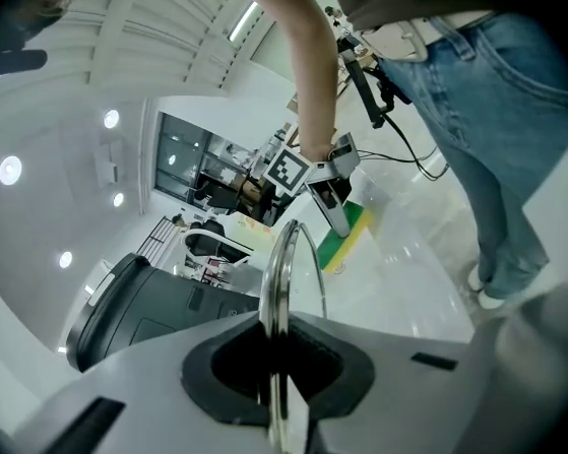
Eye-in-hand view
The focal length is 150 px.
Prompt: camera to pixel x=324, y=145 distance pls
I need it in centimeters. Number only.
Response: 23.9

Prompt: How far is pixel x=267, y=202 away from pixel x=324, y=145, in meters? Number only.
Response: 1.731

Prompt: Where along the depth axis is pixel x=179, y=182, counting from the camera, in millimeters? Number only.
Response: 4217

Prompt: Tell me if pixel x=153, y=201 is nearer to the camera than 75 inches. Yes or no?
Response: no

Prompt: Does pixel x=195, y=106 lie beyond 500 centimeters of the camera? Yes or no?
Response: no

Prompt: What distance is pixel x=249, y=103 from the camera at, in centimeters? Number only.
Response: 308.6

